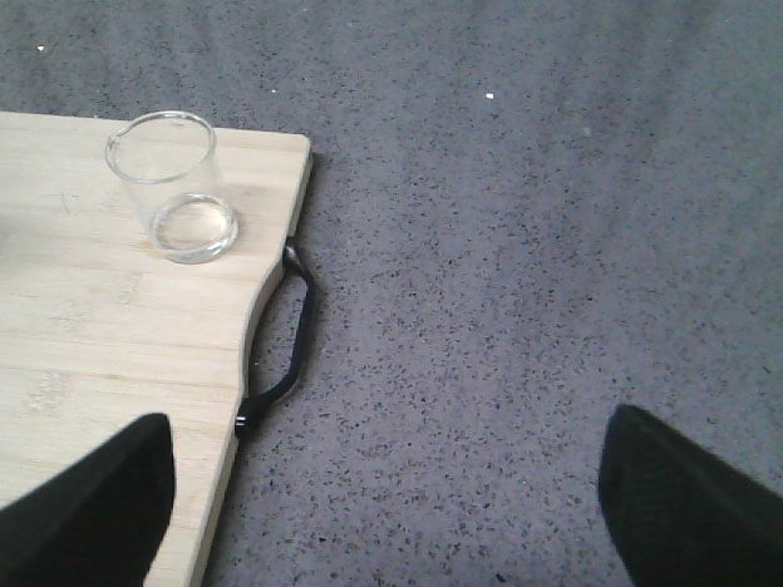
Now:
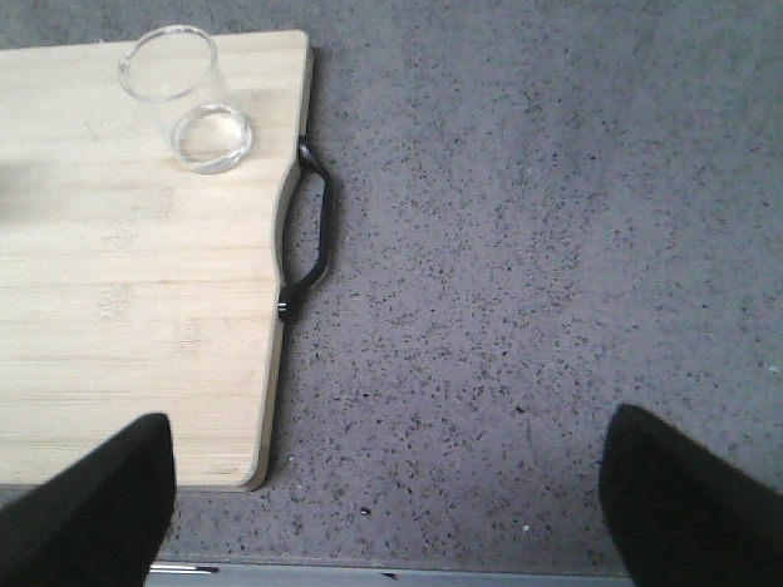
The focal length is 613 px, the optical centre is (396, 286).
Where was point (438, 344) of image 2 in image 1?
[412, 485]
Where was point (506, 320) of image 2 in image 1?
[491, 465]
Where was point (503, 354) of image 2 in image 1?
[486, 506]
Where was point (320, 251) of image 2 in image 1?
[292, 361]
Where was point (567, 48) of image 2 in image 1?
[567, 188]
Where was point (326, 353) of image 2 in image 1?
[283, 481]
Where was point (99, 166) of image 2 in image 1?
[65, 240]
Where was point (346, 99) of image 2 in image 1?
[341, 207]
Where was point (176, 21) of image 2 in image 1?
[177, 108]
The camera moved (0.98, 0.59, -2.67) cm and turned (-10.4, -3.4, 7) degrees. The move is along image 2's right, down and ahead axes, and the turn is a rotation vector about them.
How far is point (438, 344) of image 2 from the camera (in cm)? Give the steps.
Same point in image 1: (412, 485)
Lens distortion: small
With the camera's turn undone = (412, 485) rotated by (10.4, 3.4, -7) degrees = (464, 363)
Disparity in x = 464 − 438 = 26 px
Pixels from centre = 464 − 396 = 68 px
Depth = (focal length × move right − pixels from centre × move ahead) / disparity = (613 × 0.98 − 68 × (-2.67)) / 26 = (600.74 − (-181.56)) / 26 = 782.3 / 26 = 30.1 cm
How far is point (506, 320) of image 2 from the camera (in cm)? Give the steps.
Same point in image 1: (491, 465)
Lens distortion: small
With the camera's turn undone = (491, 465) rotated by (10.4, 3.4, -7) degrees = (539, 336)
Disparity in x = 539 − 506 = 33 px
Pixels from centre = 539 − 396 = 143 px
Depth = (focal length × move right − pixels from centre × move ahead) / disparity = (613 × 0.98 − 143 × (-2.67)) / 33 = (600.74 − (-381.81)) / 33 = 982.55 / 33 = 29.8 cm
